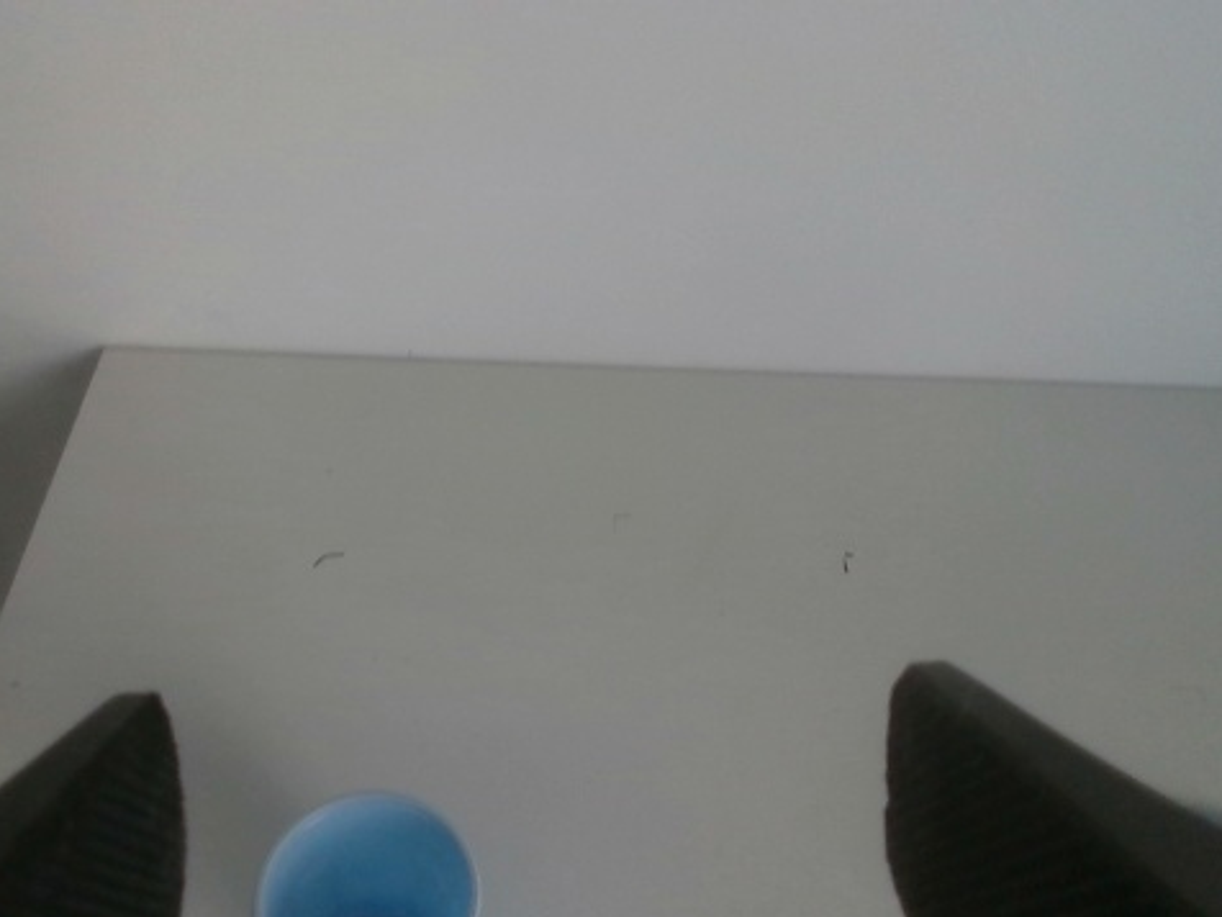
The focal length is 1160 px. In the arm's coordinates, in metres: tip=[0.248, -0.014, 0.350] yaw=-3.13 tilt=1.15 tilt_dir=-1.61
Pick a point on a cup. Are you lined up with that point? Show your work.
Cup: pixel (365, 869)
Going straight down, the gripper lands: below the picture
Gap right in the picture ~ -0.030 m
Gap up in the picture ~ 0.124 m
Picture right, in the arm's axes = (cos(yaw), sin(yaw)) = (cos(-3.13), sin(-3.13)) = (-1.000, -0.012)
Picture up, in the arm's axes = (-sin(yaw), cos(yaw)) = (0.012, -1.000)
Move = gap right * picture right + gap up * picture up = -0.030 * (-1.000, -0.012) + 0.124 * (0.012, -1.000) = (0.031, -0.124) m
New position = tip + move = (0.248, -0.014) + (0.031, -0.124) = (0.279, -0.138) m
Length of the move = sqrt(0.031**2 + (-0.124)**2) = 0.128 m
Lined up (within 0.02 m)? 0.128 >= 0.02, so no
